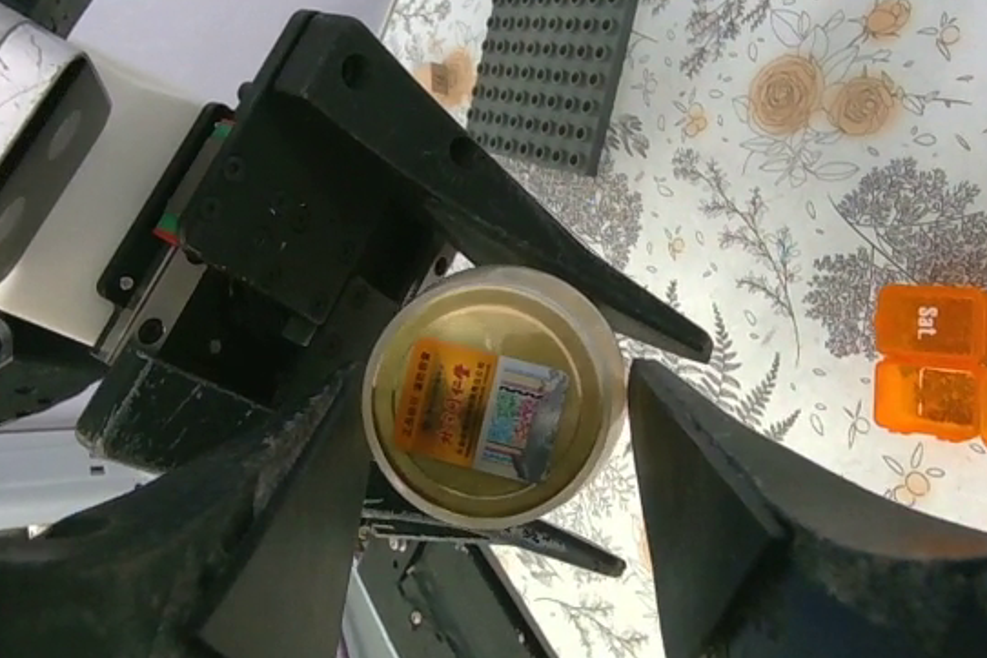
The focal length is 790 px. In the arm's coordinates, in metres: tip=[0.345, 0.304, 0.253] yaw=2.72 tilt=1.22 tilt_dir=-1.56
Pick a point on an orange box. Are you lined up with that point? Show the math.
Orange box: at (938, 321)
Going straight down, the gripper lands at: (500, 373)
Offset right in the image ≈ -0.006 m, ignoring height (the point only appears right of the landing spot because of the viewpoint)
Offset up in the image ≈ 0.024 m
Image right, in the arm's axes = (cos(yaw), sin(yaw)) = (cos(2.72), sin(2.72)) = (-0.912, 0.409)
Image up, in the arm's axes = (-sin(yaw), cos(yaw)) = (-0.409, -0.912)
Move = offset right * image right + offset up * image up = -0.006 * (-0.912, 0.409) + 0.024 * (-0.409, -0.912) = (-0.004, -0.024) m
Goal = tip + move = (0.345, 0.304) + (-0.004, -0.024) = (0.341, 0.280) m
Distance to move = sqrt((-0.004)^2 + (-0.024)^2) = 0.024 m
Lined up (within 0.02 m)? 0.024 >= 0.02, so no
